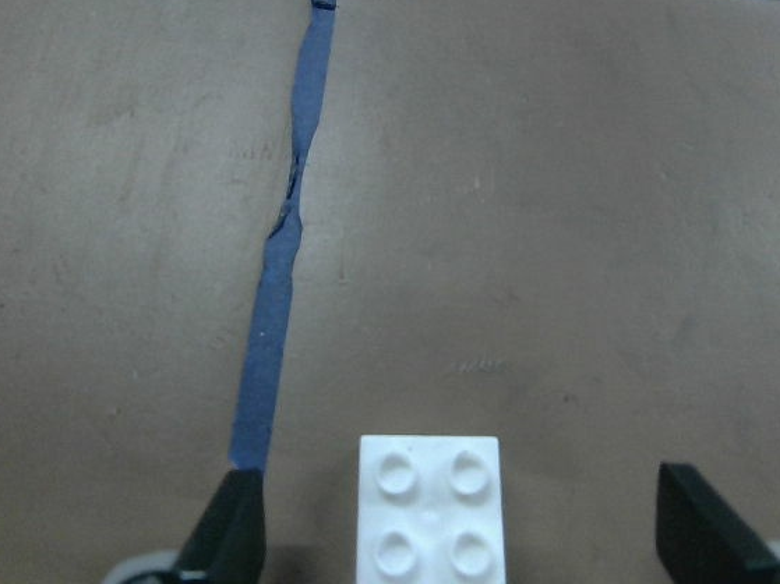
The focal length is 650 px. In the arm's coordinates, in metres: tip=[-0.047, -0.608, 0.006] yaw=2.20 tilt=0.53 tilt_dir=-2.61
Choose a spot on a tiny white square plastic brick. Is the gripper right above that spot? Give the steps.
Tiny white square plastic brick: pixel (429, 487)
Spot straight below the gripper: (458, 487)
Offset right in the picture ≈ -0.009 m
Offset up in the picture ≈ -0.001 m
Picture right, in the arm's axes = (cos(yaw), sin(yaw)) = (cos(2.20), sin(2.20)) = (-0.589, 0.808)
Picture up, in the arm's axes = (-sin(yaw), cos(yaw)) = (-0.808, -0.589)
Move = offset right × picture right + offset up × picture up = -0.009 × (-0.589, 0.808) + (-0.001) × (-0.808, -0.589) = (0.006, -0.007) m
Goal = tip + move = (-0.047, -0.608) + (0.006, -0.007) = (-0.041, -0.615) m
Distance to move = √(0.006² + (-0.007)²) = 0.009 m
Lined up (within 0.02 m)? 0.009 < 0.02, so yes
